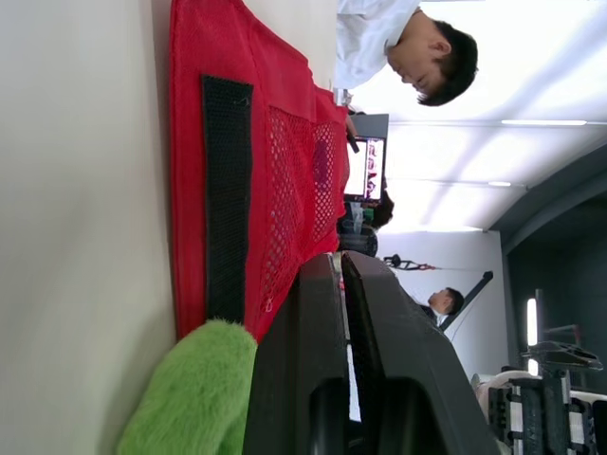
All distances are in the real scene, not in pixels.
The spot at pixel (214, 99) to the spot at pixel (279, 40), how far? 0.073 m.
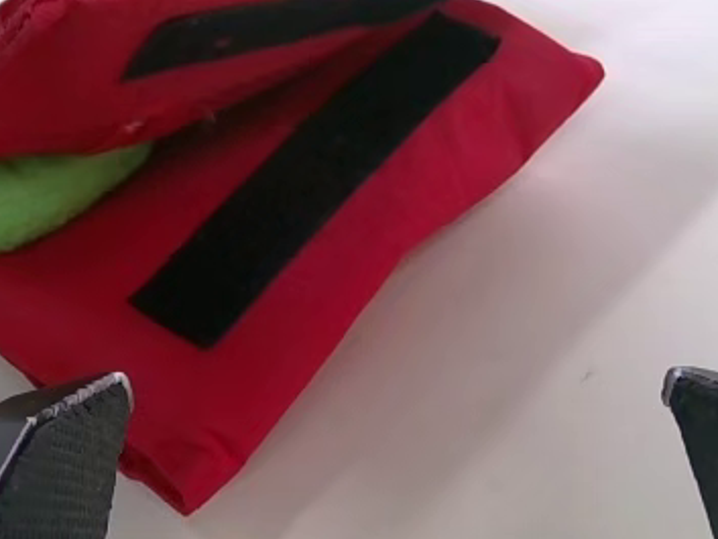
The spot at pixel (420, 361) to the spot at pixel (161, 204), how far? 0.081 m.
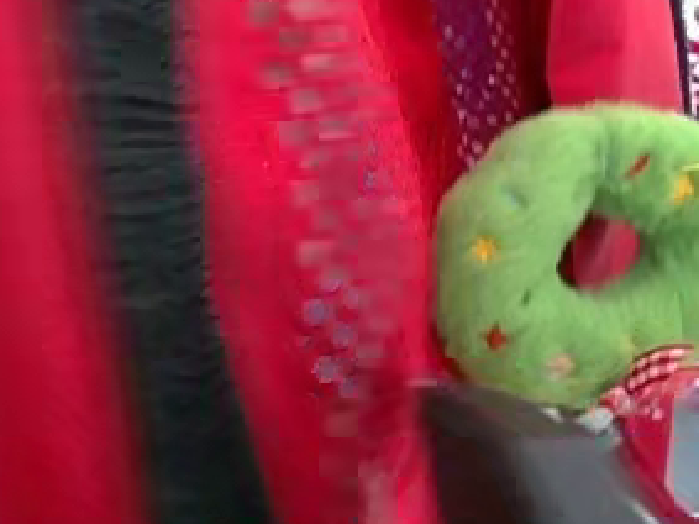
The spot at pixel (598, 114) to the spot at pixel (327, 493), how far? 0.100 m.
